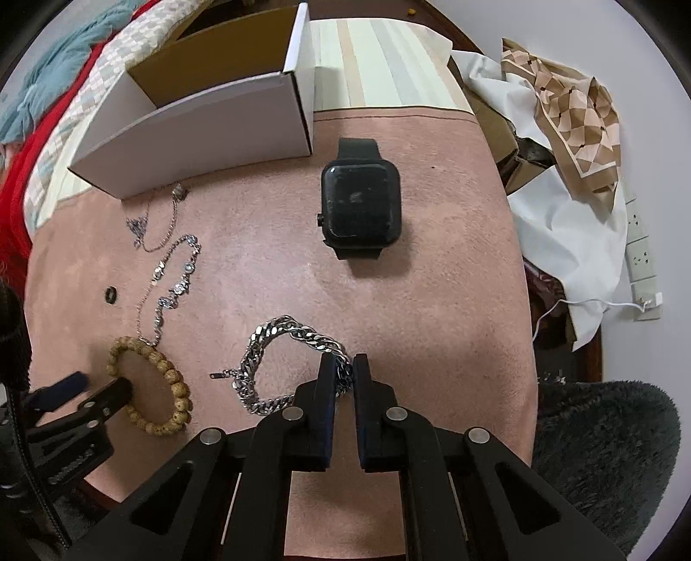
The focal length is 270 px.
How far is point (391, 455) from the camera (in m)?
0.062
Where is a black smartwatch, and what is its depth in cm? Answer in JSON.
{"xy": [358, 219], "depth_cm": 10.2}
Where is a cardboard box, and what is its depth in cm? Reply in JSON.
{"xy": [226, 96], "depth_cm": 9.4}
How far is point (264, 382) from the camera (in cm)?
13.5
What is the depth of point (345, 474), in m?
0.125
